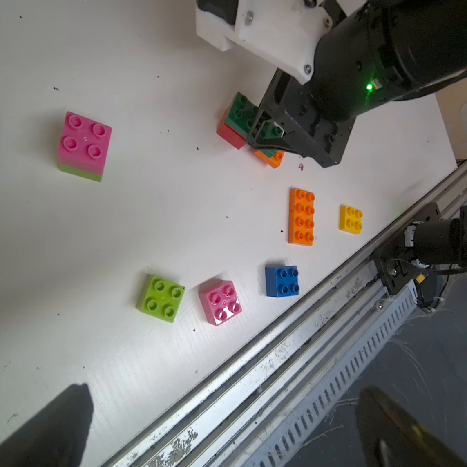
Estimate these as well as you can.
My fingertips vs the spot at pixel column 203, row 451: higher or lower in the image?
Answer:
higher
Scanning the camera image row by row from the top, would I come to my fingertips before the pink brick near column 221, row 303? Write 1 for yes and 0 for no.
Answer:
0
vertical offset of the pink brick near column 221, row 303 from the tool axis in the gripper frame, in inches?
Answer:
down by 3.1
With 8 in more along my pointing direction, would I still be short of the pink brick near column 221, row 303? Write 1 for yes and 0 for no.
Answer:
0
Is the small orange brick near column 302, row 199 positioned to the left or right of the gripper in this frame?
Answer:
right
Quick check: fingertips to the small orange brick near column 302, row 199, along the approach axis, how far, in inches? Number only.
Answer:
10.2
